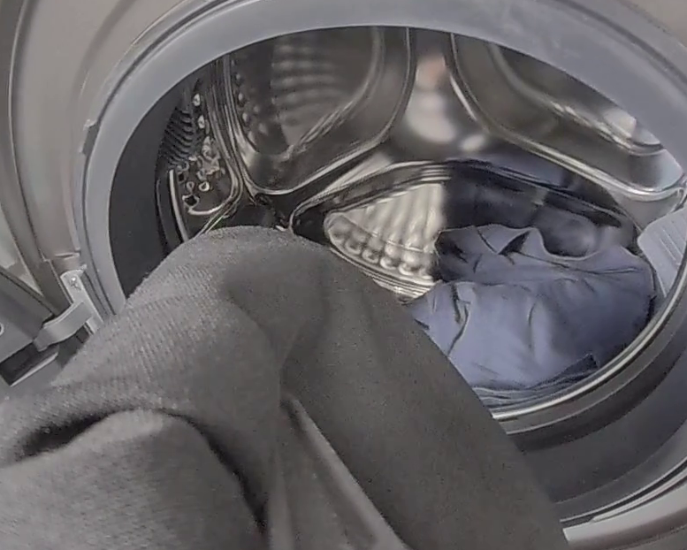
Prompt: Who's closer to the camera, the surface at (605,382) or the surface at (335,183)?
Response: surface at (605,382)

Prompt: How far does the surface at (185,119) lie from the point of view of this shot in inches? Digits only.
Response: 9.0

Prompt: What's the camera's distance to the surface at (64,217) in inches? Digits only.
Response: 9.2

